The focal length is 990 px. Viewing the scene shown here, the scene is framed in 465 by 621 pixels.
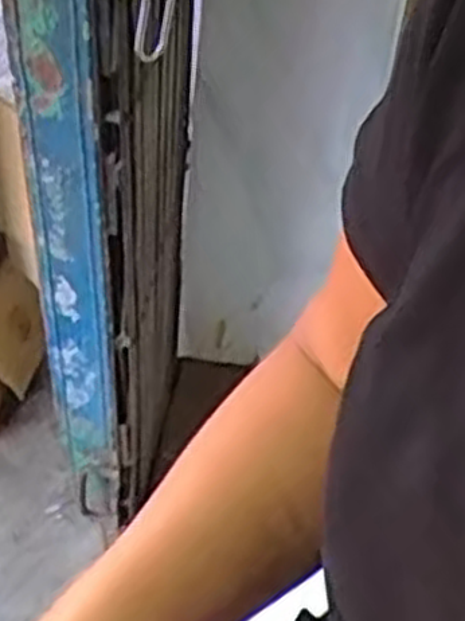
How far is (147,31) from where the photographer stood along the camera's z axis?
33.41 inches

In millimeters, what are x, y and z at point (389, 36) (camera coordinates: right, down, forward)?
(208, -364, 1300)

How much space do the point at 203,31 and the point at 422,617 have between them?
1106 millimetres

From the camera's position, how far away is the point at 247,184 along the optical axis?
1449mm

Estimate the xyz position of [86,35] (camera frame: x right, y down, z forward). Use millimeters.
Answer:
(-134, -253, 897)

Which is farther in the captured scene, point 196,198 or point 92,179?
point 196,198

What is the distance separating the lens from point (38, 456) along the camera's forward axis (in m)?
1.64

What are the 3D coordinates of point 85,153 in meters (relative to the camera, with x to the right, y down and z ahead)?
(-0.152, -0.162, 1.017)

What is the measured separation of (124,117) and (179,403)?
84.4 cm

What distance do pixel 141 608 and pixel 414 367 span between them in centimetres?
17.3

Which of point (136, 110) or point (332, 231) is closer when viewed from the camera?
point (136, 110)

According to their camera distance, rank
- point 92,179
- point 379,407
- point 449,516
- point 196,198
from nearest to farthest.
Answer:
point 449,516 → point 379,407 → point 92,179 → point 196,198

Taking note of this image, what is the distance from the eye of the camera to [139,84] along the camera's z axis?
38.08 inches

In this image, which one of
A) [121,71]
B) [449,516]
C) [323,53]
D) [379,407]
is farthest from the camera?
[323,53]

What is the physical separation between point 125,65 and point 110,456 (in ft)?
2.19

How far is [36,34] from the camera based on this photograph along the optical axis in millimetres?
930

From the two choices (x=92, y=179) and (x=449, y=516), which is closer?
(x=449, y=516)

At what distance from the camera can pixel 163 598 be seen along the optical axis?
40.5 centimetres

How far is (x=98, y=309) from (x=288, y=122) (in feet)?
1.34

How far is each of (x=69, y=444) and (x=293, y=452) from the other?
1040mm

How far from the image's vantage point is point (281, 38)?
128.9cm

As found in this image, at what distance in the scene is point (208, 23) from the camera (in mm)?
1272

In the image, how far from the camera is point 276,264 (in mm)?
1582
